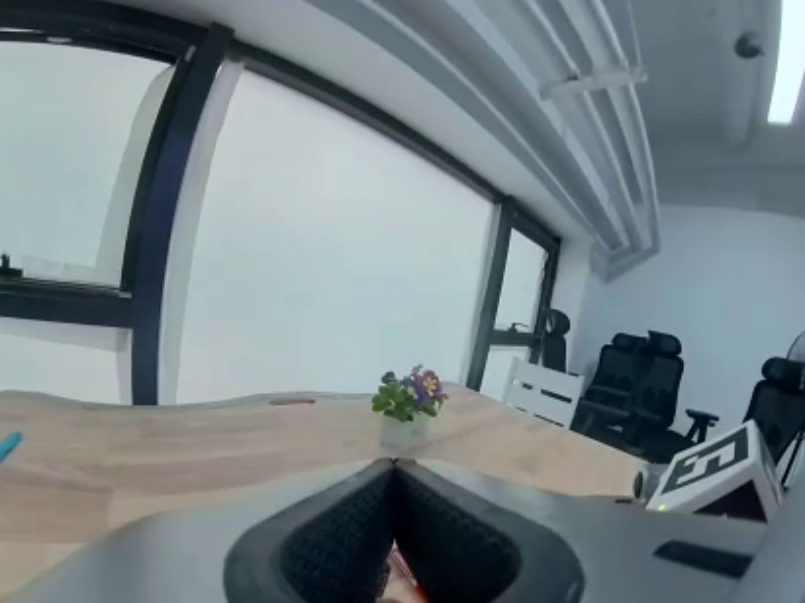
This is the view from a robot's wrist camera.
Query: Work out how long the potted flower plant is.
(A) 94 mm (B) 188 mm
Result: (B) 188 mm
